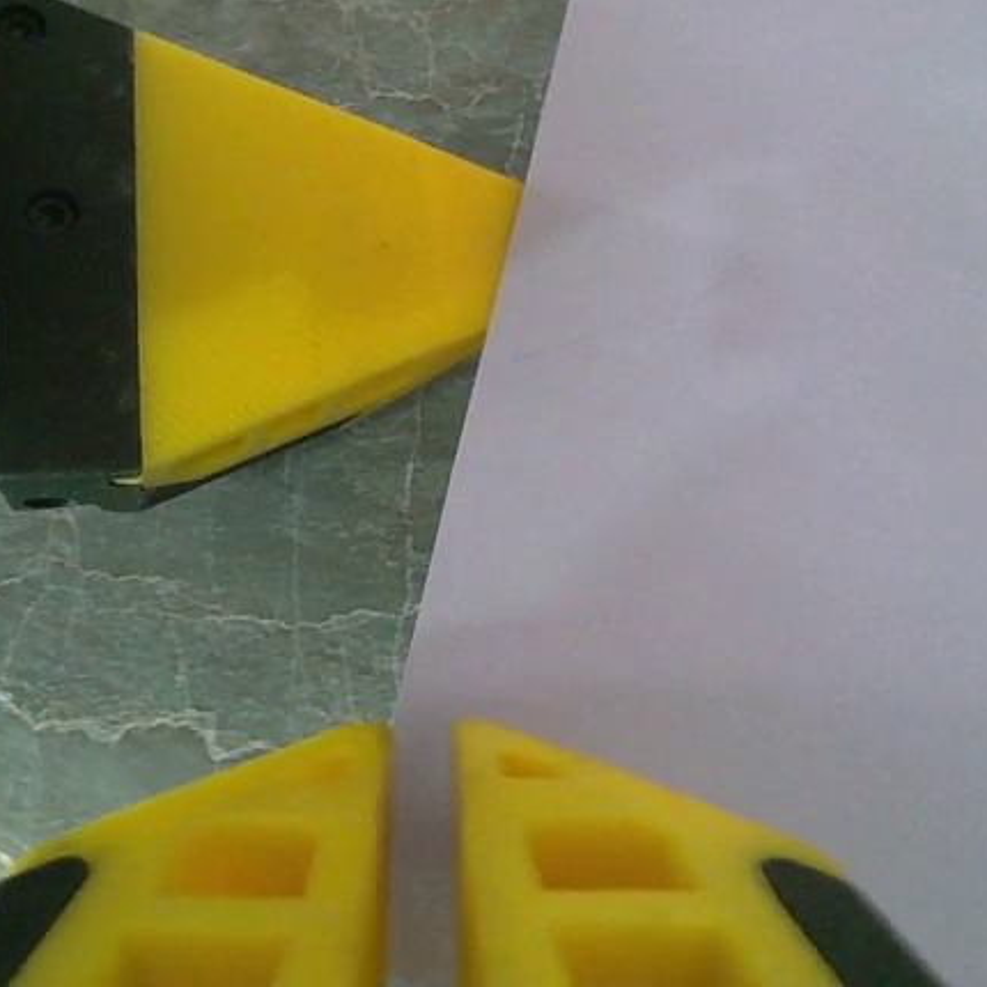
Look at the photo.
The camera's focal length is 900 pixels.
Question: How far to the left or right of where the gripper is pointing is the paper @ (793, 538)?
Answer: Probably 2.0 inches to the right.

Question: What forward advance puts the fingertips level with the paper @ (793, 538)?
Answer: Around 1.4 inches to go.

